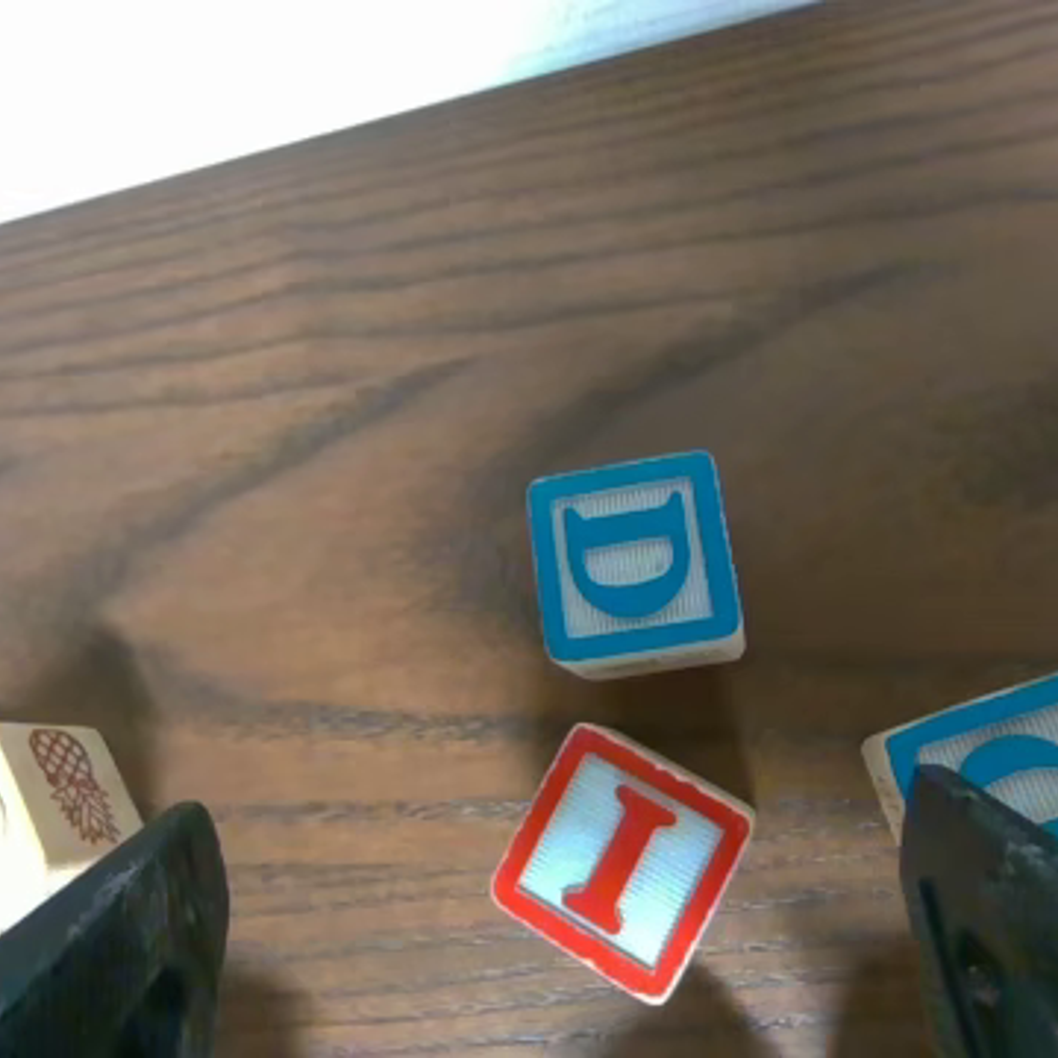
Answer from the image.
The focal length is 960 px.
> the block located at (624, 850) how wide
0.03 meters.
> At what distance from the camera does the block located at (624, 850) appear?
0.14 meters.
